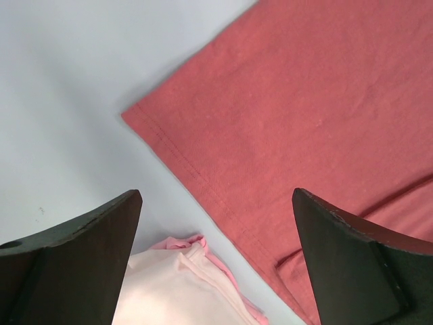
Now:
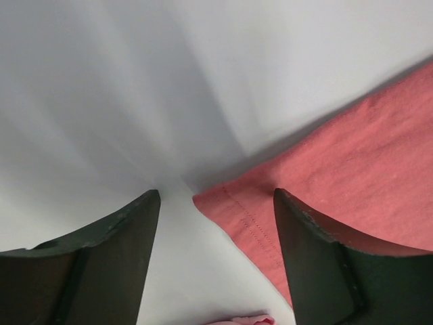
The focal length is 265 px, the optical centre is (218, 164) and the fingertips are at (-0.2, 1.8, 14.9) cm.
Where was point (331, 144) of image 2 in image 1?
[198, 72]
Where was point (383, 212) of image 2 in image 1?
[255, 126]
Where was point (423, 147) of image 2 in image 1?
[258, 72]
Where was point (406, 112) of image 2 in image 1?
[236, 48]
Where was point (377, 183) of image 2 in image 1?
[240, 101]
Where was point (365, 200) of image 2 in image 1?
[237, 114]
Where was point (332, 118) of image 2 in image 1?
[192, 56]
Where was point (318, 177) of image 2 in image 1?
[198, 97]
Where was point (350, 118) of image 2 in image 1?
[203, 55]
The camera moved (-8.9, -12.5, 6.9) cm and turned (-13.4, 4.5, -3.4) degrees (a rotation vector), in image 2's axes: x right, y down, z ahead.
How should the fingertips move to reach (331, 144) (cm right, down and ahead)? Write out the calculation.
Match in image 1: (198, 72)
Lens distortion: small
Without the rotation = (198, 72) rotated by (13.4, -4.5, 3.4) degrees = (181, -8)
Disparity in y = -8 - 144 = -152 px
Pixels from centre = -8 - 164 = -172 px
Depth = (focal length · move down - pixels from centre · move ahead) / disparity = (265 · (-12.5) - (-172) · 6.9) / (-152) = (-3312.5 - (-1186.8)) / (-152) = -2125.7 / (-152) = 14.0 cm
Right of the camera = (x - centre x) · depth / focal length = (331 - 218) · 14.0 / 265 = 6.0 cm
Down from the camera = (y - centre y) · depth / focal length = (144 - 164) · 14.0 / 265 = -1.1 cm
Offset = (right, down, depth) - fingertips = (6.0, -1.1, 14.0) - (-0.2, 1.8, 14.9) = (6.2, -2.9, -0.9) cm
Between the fingers? no
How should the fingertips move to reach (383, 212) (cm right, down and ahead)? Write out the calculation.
Match in image 1: (255, 126)
Lens distortion: small
Without the rotation = (255, 126) rotated by (13.4, -4.5, 3.4) degrees = (240, 62)
Disparity in y = 62 - 212 = -150 px
Pixels from centre = 62 - 164 = -102 px
Depth = (focal length · move down - pixels from centre · move ahead) / disparity = (265 · (-12.5) - (-102) · 6.9) / (-150) = (-3312.5 - (-703.8)) / (-150) = -2608.7 / (-150) = 17.4 cm
Right of the camera = (x - centre x) · depth / focal length = (383 - 218) · 17.4 / 265 = 10.8 cm
Down from the camera = (y - centre y) · depth / focal length = (212 - 164) · 17.4 / 265 = 3.2 cm
Offset = (right, down, depth) - fingertips = (10.8, 3.2, 17.4) - (-0.2, 1.8, 14.9) = (11.0, 1.4, 2.5) cm
Between the fingers? no
